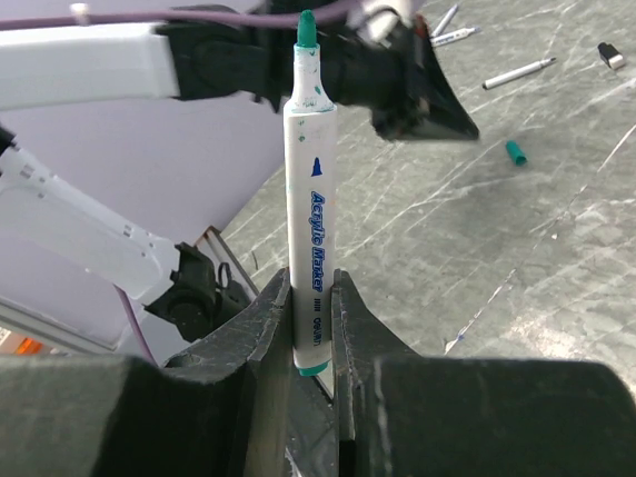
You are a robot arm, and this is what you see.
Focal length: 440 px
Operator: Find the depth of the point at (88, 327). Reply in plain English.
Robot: The camera is separated from the point at (88, 327) by 786 mm.
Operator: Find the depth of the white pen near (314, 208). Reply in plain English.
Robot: The camera is separated from the white pen near (314, 208) by 113 mm.
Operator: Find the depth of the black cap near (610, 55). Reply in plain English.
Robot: The camera is separated from the black cap near (610, 55) by 447 mm.
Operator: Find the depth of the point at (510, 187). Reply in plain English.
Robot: The camera is separated from the point at (510, 187) by 451 mm.
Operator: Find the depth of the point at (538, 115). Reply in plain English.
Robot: The camera is separated from the point at (538, 115) by 479 mm.
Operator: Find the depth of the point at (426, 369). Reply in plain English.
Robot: The camera is separated from the point at (426, 369) by 33 mm.
